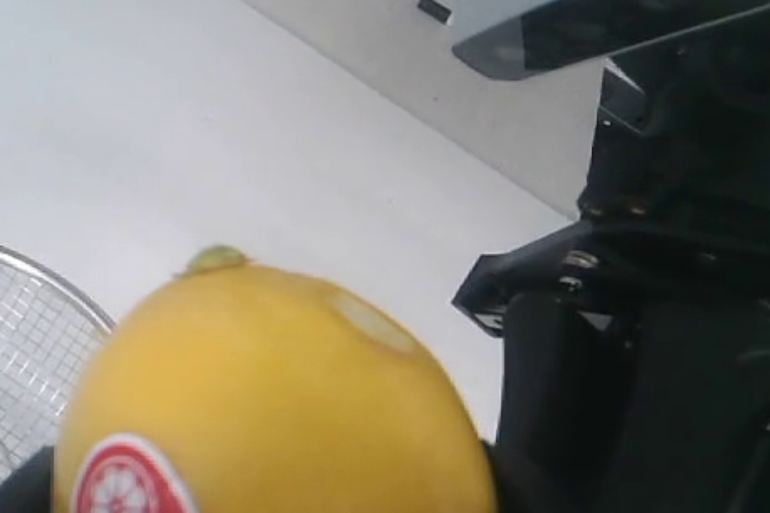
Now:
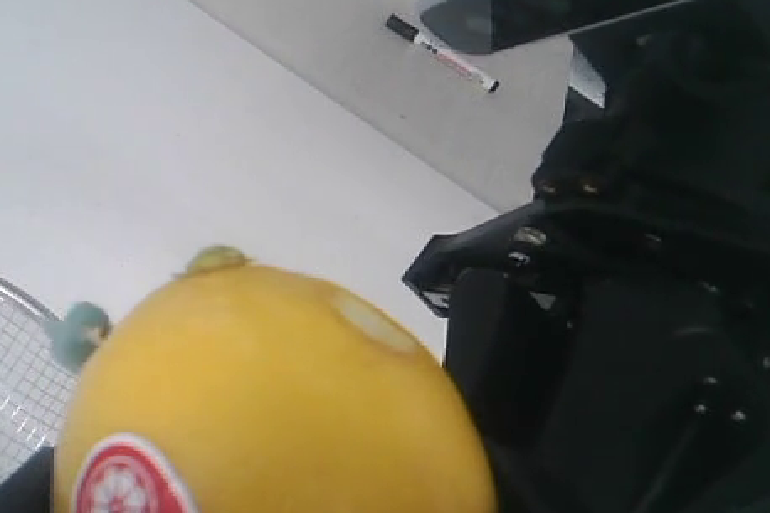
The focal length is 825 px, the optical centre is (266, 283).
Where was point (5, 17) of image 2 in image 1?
[39, 5]
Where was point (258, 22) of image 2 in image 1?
[289, 6]
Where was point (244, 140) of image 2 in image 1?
[277, 125]
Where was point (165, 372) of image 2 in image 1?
moved
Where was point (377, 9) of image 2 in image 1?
out of view
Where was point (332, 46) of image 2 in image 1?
[364, 29]
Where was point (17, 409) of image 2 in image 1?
[56, 393]
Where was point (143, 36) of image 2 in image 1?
[175, 21]
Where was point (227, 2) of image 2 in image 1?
out of view
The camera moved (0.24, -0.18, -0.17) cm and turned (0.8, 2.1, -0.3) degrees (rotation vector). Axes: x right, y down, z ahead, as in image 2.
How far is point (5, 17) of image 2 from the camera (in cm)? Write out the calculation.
Match in image 1: (39, 5)
Lens distortion: small
Corrected for the turn = (39, 5) rotated by (-0.8, -2.1, 0.3) degrees = (9, 14)
Shift in x = 9 − 5 = 4 px, too small to triangulate
Depth by eye ≈ 57.4 cm
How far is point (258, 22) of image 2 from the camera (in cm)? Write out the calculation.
Match in image 1: (289, 6)
Lens distortion: small
Corrected for the turn = (289, 6) rotated by (-0.8, -2.1, 0.3) degrees = (260, 19)
Shift in y = 19 − 22 = -3 px, too small to triangulate
Depth by eye ≈ 75.6 cm
